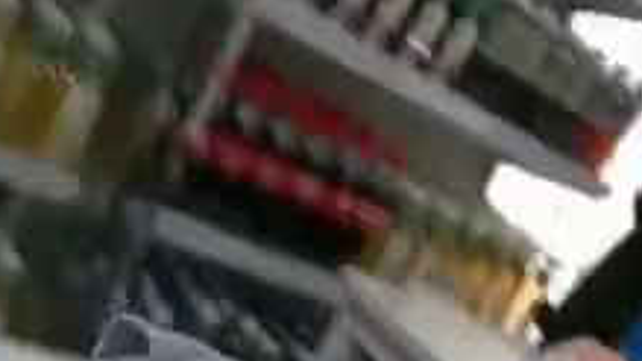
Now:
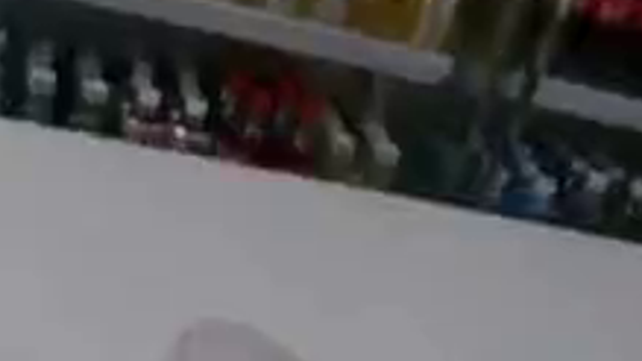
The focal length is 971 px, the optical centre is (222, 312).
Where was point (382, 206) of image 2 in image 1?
out of view
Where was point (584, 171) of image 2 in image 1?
[199, 303]
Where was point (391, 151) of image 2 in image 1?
[13, 261]
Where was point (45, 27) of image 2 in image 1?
out of view
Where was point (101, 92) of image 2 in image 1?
out of view
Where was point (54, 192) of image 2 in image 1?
out of view
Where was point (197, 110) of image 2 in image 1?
out of view
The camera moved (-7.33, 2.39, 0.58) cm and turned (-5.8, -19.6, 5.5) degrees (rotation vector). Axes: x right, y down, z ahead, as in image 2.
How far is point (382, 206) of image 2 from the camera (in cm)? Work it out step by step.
In image 1: out of view, so can't triangulate
Estimated depth ≈ 59.2 cm
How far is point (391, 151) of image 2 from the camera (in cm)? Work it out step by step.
In image 1: (13, 261)
Lens distortion: small
Corrected for the turn = (13, 261) rotated by (5.8, 19.6, -5.5) degrees = (340, 167)
Disparity in x = 340 - 391 = -51 px
Pixels from centre = 340 - 222 = 118 px
Depth = (focal length · move right - pixels from centre · move ahead) / disparity = (971 · (-7.33) - 118 · 0.58) / (-51) = (-7117.43 - 68.44) / (-51) = -7185.87 / (-51) = 140.9 cm
